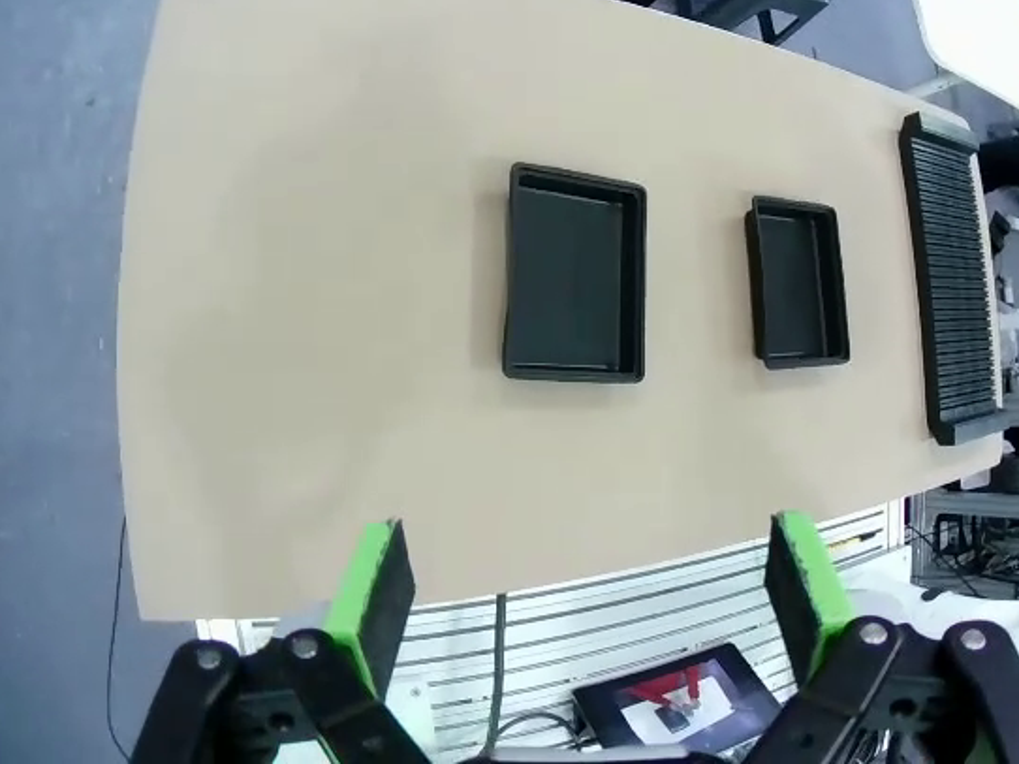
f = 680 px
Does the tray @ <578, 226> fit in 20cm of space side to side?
Yes
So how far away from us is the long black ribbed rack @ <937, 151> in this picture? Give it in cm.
About 92.3cm
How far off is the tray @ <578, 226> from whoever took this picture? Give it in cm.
About 63.7cm
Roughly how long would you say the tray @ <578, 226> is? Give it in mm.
About 189mm
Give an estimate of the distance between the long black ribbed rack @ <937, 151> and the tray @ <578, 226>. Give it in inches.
About 25.0in
